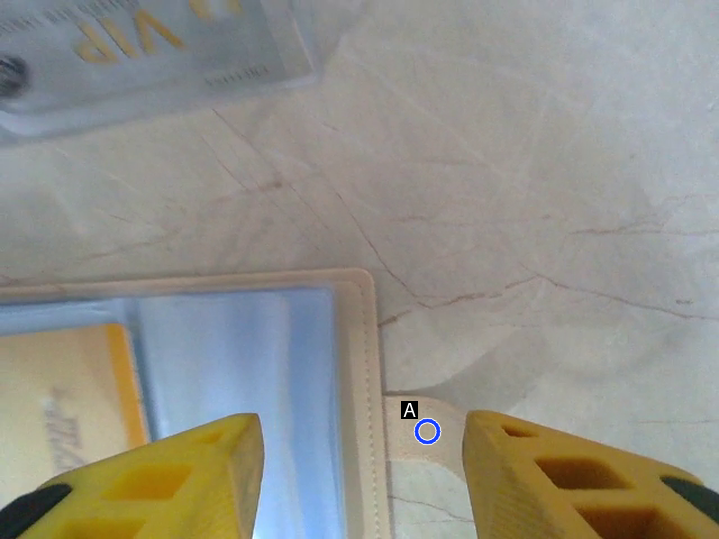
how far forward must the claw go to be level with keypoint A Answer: It's 3.6 cm.
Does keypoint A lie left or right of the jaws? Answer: Right, no doubt.
